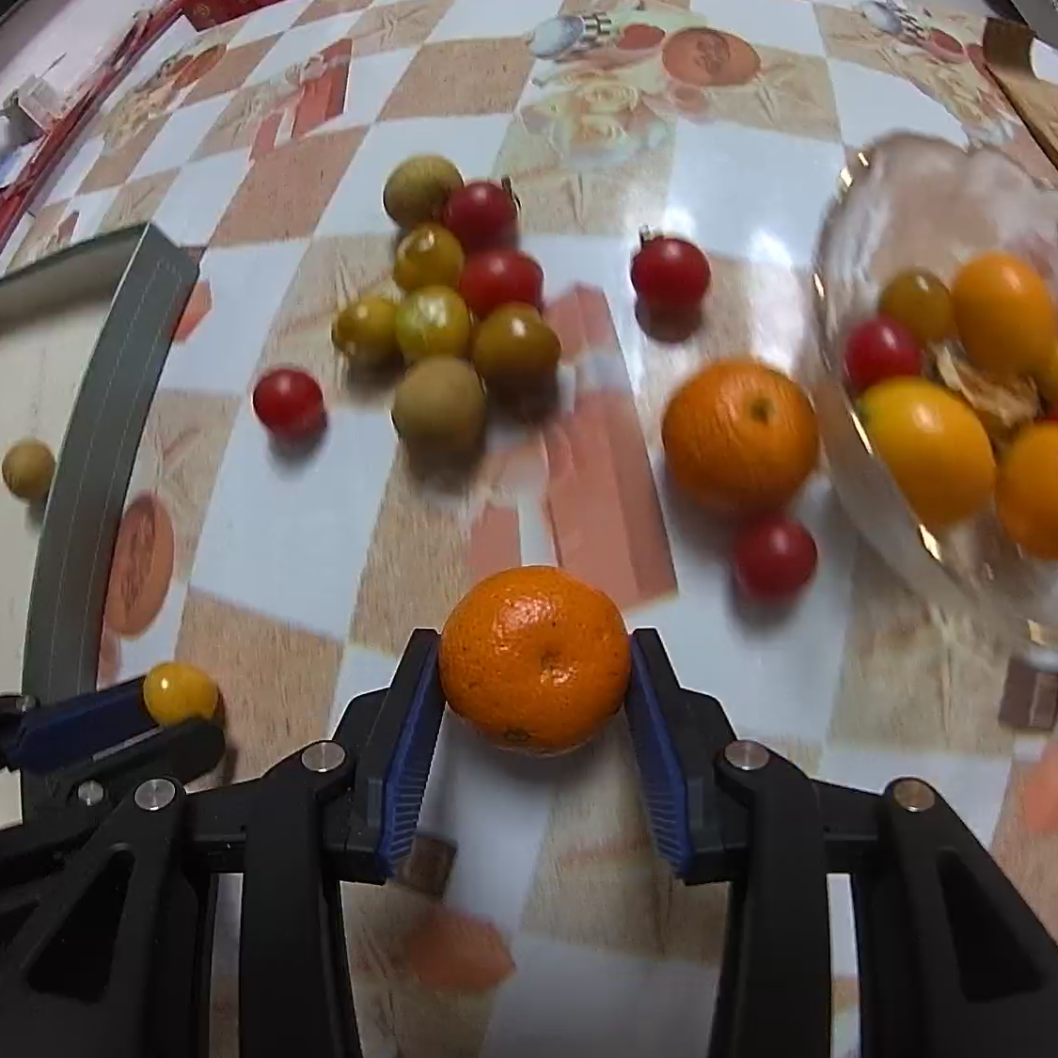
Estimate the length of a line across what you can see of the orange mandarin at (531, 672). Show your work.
True size ~ 3.7 cm
Opposite edges: (517, 749), (551, 567)
Size in pixels = sqrt((551 - 517)**2 + (749 - 567)**2) = 185 px
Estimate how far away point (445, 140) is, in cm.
19.5
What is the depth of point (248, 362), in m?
0.18
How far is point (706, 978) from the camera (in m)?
0.11
